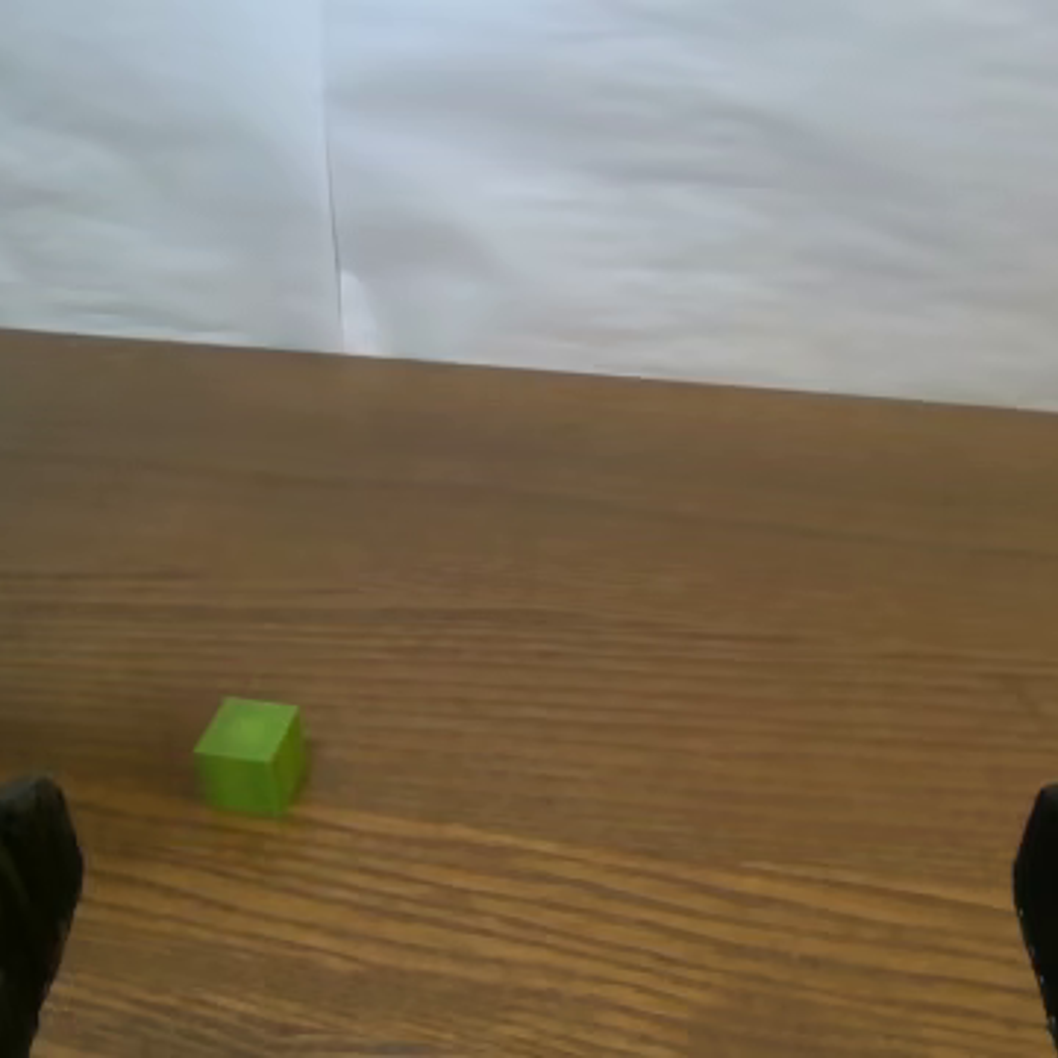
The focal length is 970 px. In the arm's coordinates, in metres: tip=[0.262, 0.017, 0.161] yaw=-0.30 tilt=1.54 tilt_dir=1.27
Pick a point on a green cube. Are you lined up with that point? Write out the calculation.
Green cube: pixel (251, 753)
Where the gripper would land, going straight down: below the image
Gap right in the image ≈ -0.092 m
Gap up in the image ≈ 0.157 m
Image right, in the arm's axes = (cos(yaw), sin(yaw)) = (cos(-0.30), sin(-0.30)) = (0.955, -0.296)
Image up, in the arm's axes = (-sin(yaw), cos(yaw)) = (0.296, 0.955)
Move = gap right · image right + gap up · image up = -0.092 · (0.955, -0.296) + 0.157 · (0.296, 0.955) = (-0.041, 0.177) m
Target = tip + move = (0.262, 0.017) + (-0.041, 0.177) = (0.221, 0.194) m
Length of the move = √((-0.041)² + 0.177²) = 0.182 m
Lined up (within 0.02 m)? 0.182 ≥ 0.02, so no
